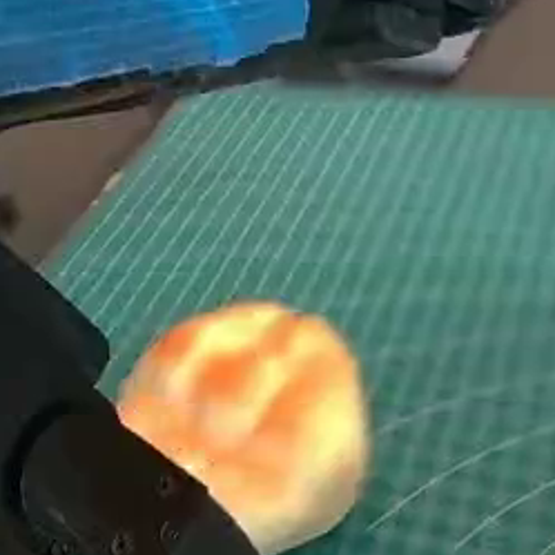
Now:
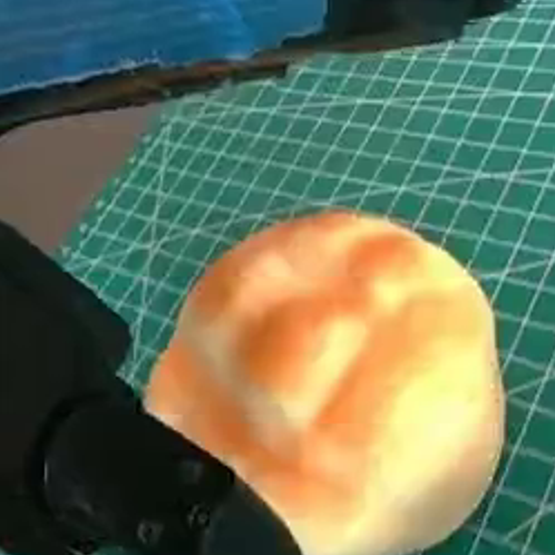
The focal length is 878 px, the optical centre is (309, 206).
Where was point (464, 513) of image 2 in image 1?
[342, 512]
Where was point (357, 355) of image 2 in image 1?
[285, 382]
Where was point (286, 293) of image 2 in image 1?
[229, 346]
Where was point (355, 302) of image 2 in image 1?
[281, 350]
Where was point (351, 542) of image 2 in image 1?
[282, 511]
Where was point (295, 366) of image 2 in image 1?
[243, 389]
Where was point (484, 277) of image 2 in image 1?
hidden
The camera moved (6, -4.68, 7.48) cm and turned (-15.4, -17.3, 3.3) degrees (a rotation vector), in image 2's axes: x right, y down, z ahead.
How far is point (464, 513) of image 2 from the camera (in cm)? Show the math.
Match in image 1: (342, 512)
Lens distortion: small
Corrected for the turn = (342, 512) rotated by (15.4, 17.3, -3.3) degrees = (622, 263)
Parallax in y = 263 − 513 = -250 px
Pixels from centre = 263 − 206 = 57 px
Depth = (focal length × move down − pixels from centre × move ahead) / parallax = (878 × (-4.68) − 57 × 7.48) / (-250) = (-4109.04 − 426.36) / (-250) = -4535.4 / (-250) = 18.1 cm
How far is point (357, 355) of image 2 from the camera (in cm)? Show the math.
Match in image 1: (285, 382)
Lens distortion: small
Corrected for the turn = (285, 382) rotated by (15.4, 17.3, -3.3) degrees = (560, 137)
Parallax in y = 137 − 355 = -218 px
Pixels from centre = 137 − 206 = -69 px
Depth = (focal length × move down − pixels from centre × move ahead) / parallax = (878 × (-4.68) − (-69) × 7.48) / (-218) = (-4109.04 − (-516.12)) / (-218) = -3592.92 / (-218) = 16.5 cm
